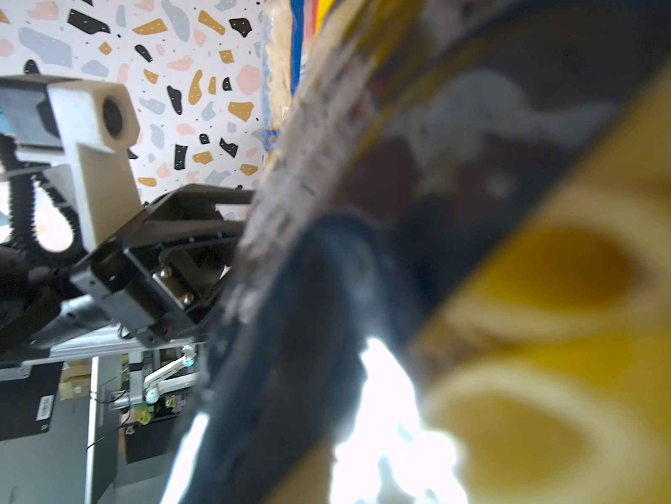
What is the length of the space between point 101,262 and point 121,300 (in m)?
0.022

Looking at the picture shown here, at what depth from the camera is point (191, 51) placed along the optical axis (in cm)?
58.7

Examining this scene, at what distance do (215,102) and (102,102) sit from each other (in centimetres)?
55.0

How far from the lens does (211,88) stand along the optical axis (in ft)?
2.029

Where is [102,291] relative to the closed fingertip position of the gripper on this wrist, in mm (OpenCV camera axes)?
(-131, -29, 67)

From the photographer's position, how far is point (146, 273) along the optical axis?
168mm

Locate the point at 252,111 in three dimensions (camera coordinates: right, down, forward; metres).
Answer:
(-0.188, -0.304, 0.657)

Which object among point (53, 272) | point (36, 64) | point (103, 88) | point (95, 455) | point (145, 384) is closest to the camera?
point (103, 88)

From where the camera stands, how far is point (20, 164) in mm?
166

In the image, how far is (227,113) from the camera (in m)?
0.645

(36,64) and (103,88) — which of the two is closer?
(103,88)

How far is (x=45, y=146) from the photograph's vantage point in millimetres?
153

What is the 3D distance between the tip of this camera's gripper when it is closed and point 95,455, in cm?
101.0

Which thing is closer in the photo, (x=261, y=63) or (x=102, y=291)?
(x=102, y=291)

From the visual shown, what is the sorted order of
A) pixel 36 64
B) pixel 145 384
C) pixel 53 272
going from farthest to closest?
1. pixel 145 384
2. pixel 36 64
3. pixel 53 272

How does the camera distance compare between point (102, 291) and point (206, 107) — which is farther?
point (206, 107)

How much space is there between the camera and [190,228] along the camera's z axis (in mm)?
167

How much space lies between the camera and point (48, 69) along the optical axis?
1.748 feet

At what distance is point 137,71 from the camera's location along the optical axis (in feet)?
1.876

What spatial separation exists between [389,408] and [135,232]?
16.5 centimetres

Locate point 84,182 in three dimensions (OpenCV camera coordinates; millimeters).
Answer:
(-137, -36, 162)

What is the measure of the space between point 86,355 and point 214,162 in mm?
515

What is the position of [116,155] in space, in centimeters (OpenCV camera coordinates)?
(-13.3, -5.5, 17.9)

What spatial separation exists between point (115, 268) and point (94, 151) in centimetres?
6.1

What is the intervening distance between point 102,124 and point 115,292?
0.275 ft

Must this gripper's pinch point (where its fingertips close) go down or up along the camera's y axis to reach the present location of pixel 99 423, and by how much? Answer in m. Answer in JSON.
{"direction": "down", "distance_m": 0.374}
